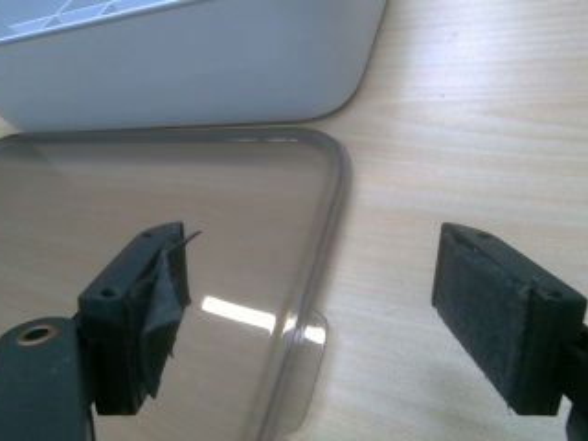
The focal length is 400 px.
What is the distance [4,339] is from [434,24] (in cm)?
26.8

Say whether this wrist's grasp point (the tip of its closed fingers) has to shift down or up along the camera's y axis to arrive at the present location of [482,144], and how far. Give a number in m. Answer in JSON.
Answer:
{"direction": "up", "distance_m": 0.042}

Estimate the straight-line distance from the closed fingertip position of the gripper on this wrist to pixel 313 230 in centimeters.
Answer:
7.4

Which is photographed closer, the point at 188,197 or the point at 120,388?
the point at 120,388

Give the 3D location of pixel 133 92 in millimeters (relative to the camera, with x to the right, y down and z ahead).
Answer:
(-99, -79, 242)

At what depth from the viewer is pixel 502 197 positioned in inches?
6.69

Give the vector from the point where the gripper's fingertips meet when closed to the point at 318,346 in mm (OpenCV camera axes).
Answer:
(6, 42, 42)

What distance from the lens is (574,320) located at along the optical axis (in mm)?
68

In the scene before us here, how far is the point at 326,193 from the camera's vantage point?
196 mm

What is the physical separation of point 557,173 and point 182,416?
18.1 centimetres

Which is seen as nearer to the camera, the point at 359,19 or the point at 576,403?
the point at 576,403

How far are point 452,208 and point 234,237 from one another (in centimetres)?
10.1

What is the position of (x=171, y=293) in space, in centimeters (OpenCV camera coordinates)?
(-2.6, 1.5, 8.3)

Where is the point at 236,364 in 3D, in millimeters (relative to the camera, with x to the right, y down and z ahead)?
(-23, 58, 159)

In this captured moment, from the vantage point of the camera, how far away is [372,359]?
14.7 centimetres

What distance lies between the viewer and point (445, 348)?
0.467ft

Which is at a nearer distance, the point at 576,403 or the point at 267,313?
the point at 576,403

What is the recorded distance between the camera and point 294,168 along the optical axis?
21.2 cm

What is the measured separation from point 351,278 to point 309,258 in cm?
2.2

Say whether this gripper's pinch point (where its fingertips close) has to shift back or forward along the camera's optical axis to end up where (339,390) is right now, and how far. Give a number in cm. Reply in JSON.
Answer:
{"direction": "forward", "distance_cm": 3.1}

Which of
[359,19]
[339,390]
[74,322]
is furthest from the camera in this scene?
[359,19]

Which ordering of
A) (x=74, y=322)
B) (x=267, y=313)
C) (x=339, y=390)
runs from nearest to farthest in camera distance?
(x=74, y=322)
(x=339, y=390)
(x=267, y=313)

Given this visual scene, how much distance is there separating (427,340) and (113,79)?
0.221 meters

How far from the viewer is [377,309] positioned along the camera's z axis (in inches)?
6.17

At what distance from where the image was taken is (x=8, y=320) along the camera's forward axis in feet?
0.677

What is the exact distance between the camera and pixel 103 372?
6.8 centimetres
